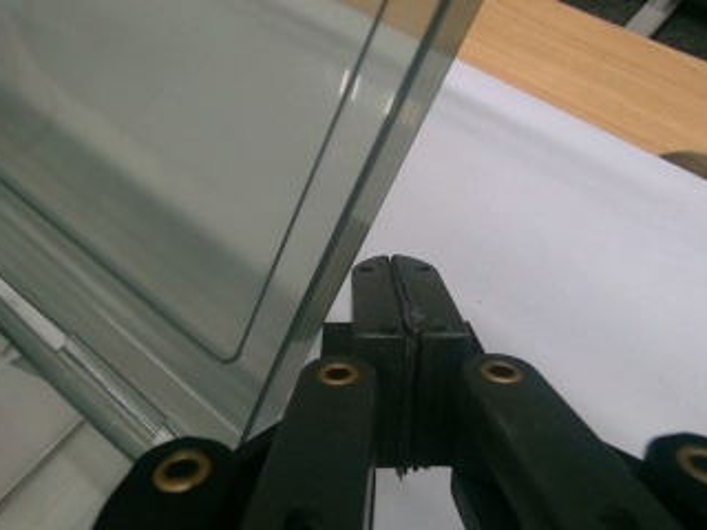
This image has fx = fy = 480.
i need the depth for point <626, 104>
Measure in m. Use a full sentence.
The camera sees point <626, 104> at a depth of 0.224 metres.
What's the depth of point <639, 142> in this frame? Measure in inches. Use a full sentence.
In camera coordinates, point <639, 142> has a depth of 8.4 inches.
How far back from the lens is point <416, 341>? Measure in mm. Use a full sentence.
The distance between the lens and point <416, 341> is 77 millimetres.
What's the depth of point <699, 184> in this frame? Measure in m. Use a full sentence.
Point <699, 184> is at a depth of 0.177 metres.
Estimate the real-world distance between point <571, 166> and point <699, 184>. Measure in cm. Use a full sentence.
Point <699, 184> lies at a distance from point <571, 166> of about 4.7 centimetres.
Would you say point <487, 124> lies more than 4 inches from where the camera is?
yes
